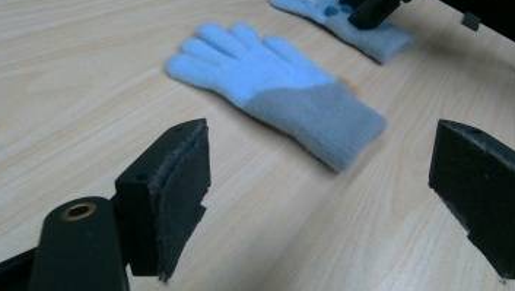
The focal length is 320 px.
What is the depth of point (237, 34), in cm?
22.5
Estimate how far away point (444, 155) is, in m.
0.092
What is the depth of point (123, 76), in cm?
17.7
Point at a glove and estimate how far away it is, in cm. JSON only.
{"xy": [256, 70], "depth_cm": 19.7}
